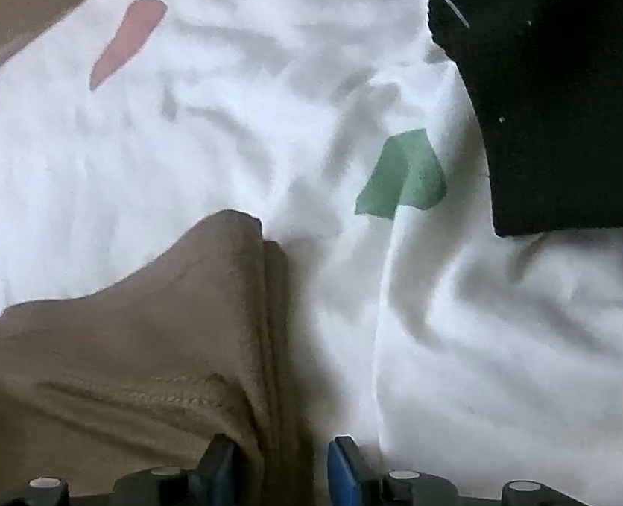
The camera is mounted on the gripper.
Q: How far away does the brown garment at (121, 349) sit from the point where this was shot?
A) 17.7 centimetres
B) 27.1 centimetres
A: A) 17.7 centimetres
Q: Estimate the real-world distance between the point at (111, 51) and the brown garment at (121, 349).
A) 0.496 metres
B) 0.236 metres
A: B) 0.236 metres
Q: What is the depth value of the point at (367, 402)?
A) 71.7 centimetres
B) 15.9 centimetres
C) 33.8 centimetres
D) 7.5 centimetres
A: B) 15.9 centimetres
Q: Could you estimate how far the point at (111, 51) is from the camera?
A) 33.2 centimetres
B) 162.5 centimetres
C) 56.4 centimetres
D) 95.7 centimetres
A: A) 33.2 centimetres
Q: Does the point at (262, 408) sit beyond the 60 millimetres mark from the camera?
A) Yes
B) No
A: A) Yes
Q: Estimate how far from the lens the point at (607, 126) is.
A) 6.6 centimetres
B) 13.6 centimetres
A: B) 13.6 centimetres
